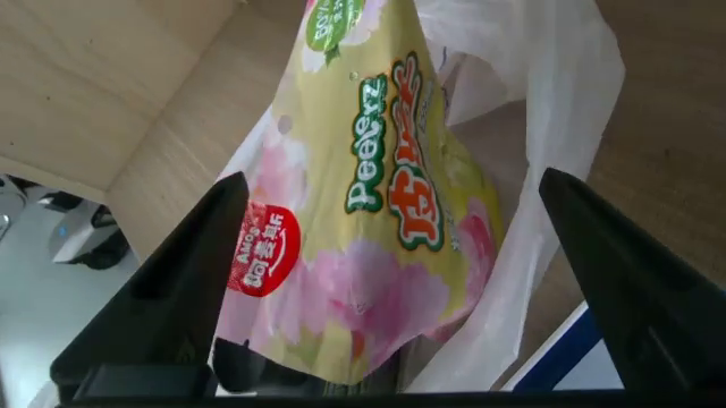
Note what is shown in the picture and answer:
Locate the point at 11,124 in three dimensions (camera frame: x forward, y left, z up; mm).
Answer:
(412, 395, 86)

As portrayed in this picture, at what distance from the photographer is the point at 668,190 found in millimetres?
238

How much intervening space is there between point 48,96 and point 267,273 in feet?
1.467

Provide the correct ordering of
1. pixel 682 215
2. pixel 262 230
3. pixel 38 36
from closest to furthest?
pixel 262 230 < pixel 682 215 < pixel 38 36

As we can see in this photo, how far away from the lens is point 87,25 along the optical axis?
0.413m

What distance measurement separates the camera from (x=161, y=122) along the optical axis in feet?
1.667

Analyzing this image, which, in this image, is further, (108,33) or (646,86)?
(108,33)

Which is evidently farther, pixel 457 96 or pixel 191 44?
pixel 191 44

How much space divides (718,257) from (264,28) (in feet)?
1.684

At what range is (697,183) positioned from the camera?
23.4 centimetres

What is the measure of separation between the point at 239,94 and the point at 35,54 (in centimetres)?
21.3

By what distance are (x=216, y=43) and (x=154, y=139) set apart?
0.156 metres

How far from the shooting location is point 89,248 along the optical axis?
147.1 cm

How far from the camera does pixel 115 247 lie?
152.5cm

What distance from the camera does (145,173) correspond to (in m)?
0.480

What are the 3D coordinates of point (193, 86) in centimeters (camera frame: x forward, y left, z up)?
(51.0, 23.4, 15.8)

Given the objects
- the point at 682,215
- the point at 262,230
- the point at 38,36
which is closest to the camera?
the point at 262,230

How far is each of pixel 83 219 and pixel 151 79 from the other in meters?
1.334

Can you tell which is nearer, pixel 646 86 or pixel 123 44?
pixel 646 86

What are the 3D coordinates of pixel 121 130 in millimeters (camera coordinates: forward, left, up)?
(490, 321, 93)

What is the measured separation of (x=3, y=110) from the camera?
40.3 centimetres

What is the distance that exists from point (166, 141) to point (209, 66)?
0.120 meters

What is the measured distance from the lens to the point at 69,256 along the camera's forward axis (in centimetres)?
144.3
